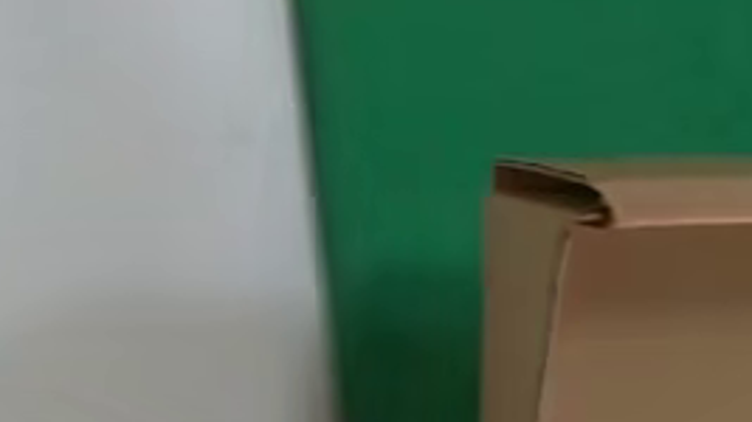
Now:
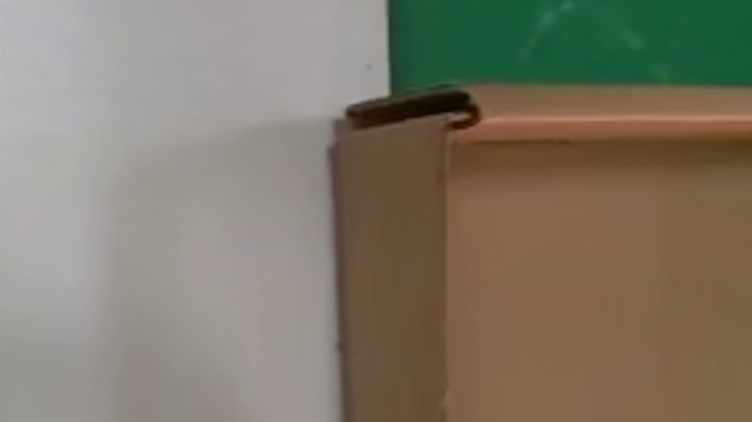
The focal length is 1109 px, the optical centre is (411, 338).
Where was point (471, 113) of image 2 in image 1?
moved
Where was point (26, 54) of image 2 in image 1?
out of view
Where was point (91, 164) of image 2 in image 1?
out of view
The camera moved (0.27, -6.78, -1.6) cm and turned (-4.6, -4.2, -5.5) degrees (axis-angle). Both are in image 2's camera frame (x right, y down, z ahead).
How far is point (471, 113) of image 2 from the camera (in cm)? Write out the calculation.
Same point in image 1: it moved, so can't triangulate
Depth by eye: about 20.3 cm
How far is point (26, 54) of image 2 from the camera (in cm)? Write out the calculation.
Same point in image 1: out of view, so can't triangulate
Depth by eye: about 21.6 cm
